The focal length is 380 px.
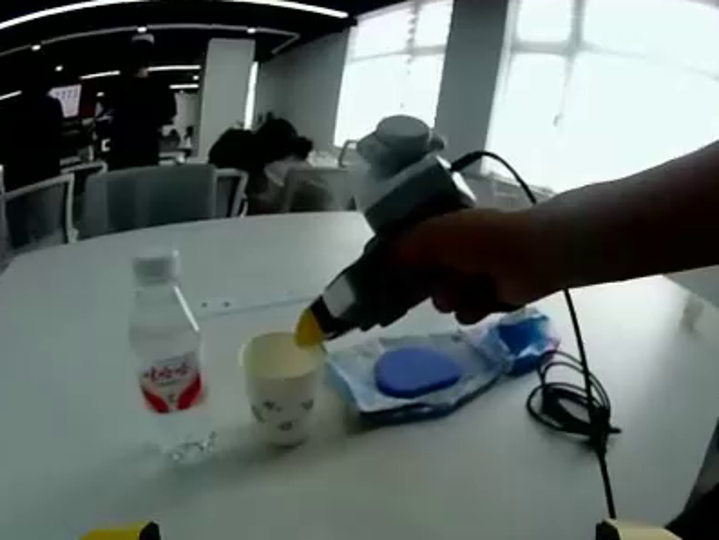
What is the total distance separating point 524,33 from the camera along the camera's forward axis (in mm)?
2361

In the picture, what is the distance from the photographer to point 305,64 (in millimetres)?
4814

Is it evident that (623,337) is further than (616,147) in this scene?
No

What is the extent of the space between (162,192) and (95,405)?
3.250ft

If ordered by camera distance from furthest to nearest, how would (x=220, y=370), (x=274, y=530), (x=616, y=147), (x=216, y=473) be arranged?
(x=616, y=147)
(x=220, y=370)
(x=216, y=473)
(x=274, y=530)

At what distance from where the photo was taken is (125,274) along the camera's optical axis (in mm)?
654

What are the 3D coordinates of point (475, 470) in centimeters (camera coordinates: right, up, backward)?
(9.8, -17.0, -28.8)

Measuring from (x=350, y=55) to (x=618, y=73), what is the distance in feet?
10.500

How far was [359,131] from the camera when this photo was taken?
167.16 inches

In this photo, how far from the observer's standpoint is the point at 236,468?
281 mm

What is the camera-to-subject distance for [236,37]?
4508 mm

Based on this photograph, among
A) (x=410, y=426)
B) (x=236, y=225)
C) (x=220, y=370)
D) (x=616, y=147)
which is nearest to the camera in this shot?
(x=410, y=426)

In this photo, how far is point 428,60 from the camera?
10.580 ft

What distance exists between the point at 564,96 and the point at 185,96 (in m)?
4.860

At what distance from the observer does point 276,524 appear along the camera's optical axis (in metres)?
0.234

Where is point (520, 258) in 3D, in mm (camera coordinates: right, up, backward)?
(86, 9, -195)

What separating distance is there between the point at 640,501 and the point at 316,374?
1.081 ft

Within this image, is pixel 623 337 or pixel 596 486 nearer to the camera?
pixel 596 486

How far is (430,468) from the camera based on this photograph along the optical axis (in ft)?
0.953

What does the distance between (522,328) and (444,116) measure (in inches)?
119.52

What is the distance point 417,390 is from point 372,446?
0.083m

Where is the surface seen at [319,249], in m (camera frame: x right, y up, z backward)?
(-0.081, 0.043, -0.777)

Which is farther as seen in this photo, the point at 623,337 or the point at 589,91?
the point at 589,91
